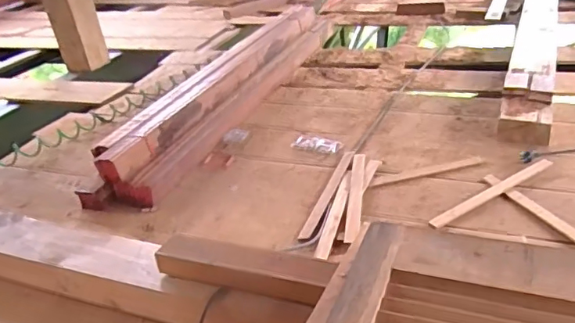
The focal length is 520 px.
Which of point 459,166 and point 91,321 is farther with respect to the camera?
point 459,166

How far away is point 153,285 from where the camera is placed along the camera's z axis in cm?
99.6

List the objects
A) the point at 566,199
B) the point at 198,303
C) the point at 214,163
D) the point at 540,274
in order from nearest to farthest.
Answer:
the point at 540,274
the point at 198,303
the point at 566,199
the point at 214,163

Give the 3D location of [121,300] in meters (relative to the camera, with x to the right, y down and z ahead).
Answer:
(-0.318, 0.269, 1.030)

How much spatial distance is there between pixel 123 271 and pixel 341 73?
125.5 cm

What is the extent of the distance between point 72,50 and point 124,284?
5.683 ft

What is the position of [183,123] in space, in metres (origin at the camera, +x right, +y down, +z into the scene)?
(-0.306, -0.113, 1.581)

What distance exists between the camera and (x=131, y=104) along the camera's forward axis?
1.961 m

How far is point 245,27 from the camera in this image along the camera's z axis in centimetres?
282.8

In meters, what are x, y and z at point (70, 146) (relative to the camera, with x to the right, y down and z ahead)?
(-0.683, -0.046, 1.713)

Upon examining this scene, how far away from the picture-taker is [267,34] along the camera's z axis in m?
2.146

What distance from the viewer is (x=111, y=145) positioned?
1400mm

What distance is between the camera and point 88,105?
6.996ft

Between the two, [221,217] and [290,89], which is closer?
[221,217]

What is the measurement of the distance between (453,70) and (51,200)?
1.425 m

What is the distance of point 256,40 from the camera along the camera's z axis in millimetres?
2082

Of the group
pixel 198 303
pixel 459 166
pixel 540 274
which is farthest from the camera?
pixel 459 166

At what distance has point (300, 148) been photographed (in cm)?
152.7

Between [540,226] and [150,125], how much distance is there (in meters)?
1.032

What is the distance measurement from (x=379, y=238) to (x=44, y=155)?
1226mm

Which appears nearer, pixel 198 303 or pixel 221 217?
pixel 198 303

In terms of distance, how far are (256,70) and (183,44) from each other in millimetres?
851

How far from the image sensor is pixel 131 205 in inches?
53.08
